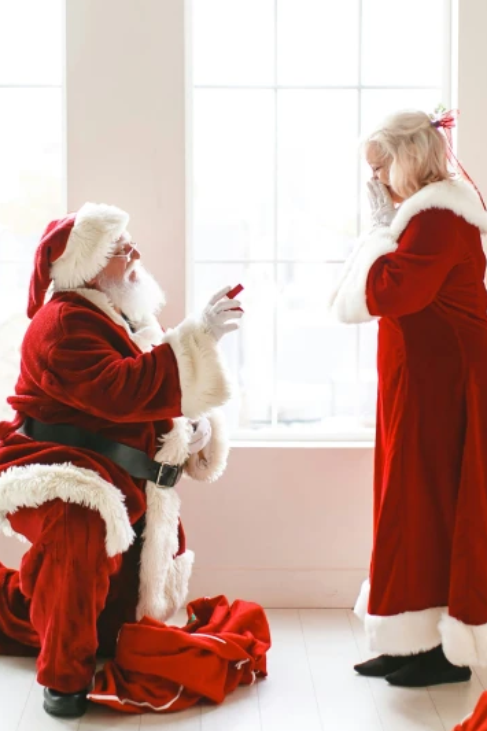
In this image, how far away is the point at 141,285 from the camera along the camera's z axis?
3104 millimetres

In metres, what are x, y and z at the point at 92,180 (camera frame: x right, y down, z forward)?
(-0.51, -0.62, 3.51)

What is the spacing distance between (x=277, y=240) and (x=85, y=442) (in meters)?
1.15

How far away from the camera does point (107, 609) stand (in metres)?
3.22

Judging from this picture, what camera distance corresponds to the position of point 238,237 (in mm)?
3709

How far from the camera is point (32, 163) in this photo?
369cm

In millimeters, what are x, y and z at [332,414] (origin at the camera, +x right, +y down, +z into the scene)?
(319, 176, 3775)

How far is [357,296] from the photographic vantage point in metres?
2.89

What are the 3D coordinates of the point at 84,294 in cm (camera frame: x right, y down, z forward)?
(-45, -20, 296)

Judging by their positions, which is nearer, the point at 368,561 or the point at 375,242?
the point at 375,242

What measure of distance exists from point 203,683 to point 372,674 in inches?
21.5

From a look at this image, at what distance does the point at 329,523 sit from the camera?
144 inches

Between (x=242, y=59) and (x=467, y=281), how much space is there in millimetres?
1274

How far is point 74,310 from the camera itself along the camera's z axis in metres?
2.88

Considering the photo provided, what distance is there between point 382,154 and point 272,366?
3.34ft

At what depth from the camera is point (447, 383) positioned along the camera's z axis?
2925mm

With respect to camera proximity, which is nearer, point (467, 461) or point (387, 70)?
point (467, 461)

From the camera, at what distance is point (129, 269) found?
3085 mm

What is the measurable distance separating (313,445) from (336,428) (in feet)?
0.48

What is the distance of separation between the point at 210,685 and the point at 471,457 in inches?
37.0

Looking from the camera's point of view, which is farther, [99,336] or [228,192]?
[228,192]
